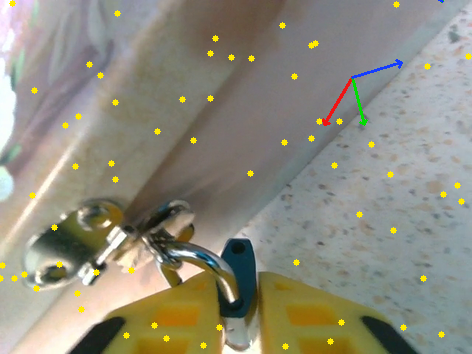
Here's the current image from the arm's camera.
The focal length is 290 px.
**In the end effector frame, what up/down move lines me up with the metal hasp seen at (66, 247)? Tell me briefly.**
Should be 1.3 inches up.

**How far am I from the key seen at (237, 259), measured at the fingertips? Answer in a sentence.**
I'd put it at 0.5 inches.

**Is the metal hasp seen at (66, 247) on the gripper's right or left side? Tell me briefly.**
From what I can see, left.

